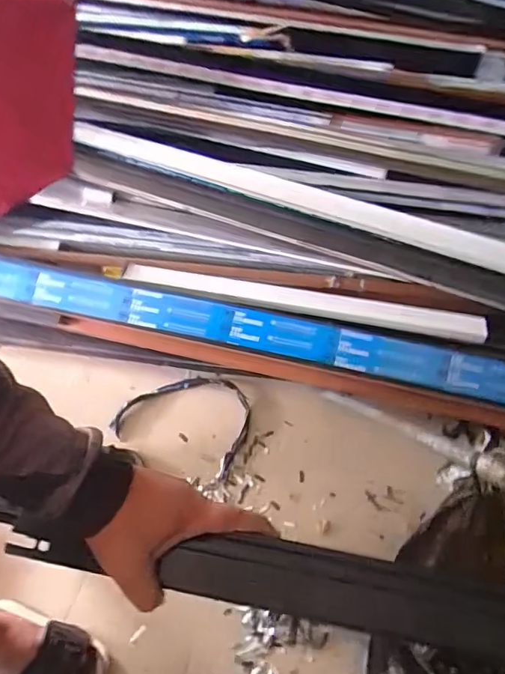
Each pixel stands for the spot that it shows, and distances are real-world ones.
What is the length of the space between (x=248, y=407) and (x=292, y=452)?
0.466 ft

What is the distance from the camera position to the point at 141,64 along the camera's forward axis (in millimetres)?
1325

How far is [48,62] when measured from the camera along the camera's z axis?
109.3cm

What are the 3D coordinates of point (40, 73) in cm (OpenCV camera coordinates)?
(-48.9, -60.6, 109.6)

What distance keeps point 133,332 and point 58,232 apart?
15.71 inches

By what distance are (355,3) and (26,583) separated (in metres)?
1.809

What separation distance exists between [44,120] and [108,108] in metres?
0.219

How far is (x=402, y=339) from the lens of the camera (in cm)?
99.1

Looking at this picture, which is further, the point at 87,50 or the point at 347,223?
the point at 87,50

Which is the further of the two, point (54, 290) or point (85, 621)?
point (54, 290)

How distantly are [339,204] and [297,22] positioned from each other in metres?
0.734

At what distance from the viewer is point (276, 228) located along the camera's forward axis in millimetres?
1087

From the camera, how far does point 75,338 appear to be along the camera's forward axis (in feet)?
3.734

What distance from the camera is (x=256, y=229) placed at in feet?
3.577

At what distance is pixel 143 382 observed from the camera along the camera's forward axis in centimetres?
113.7

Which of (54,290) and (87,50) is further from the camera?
(87,50)

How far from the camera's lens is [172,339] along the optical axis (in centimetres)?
106.3

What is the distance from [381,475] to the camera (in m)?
1.000

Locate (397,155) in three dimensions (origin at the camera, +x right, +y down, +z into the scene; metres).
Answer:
(0.362, -0.453, 1.169)

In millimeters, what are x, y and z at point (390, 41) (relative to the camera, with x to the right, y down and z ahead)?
(385, -826, 1307)

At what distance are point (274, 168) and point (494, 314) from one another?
63.8cm

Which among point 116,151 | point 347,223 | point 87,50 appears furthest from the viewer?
point 87,50

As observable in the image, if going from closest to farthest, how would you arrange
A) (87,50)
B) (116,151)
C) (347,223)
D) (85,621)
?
(85,621), (347,223), (116,151), (87,50)
